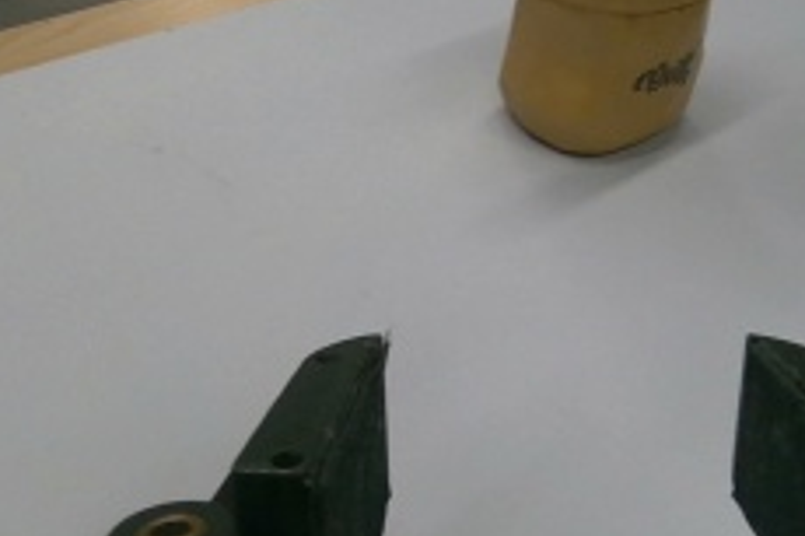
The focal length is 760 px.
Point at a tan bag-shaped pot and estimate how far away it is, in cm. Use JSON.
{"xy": [603, 54], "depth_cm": 28.3}
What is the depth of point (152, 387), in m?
0.226
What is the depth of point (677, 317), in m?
0.254
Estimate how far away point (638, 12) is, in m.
0.273
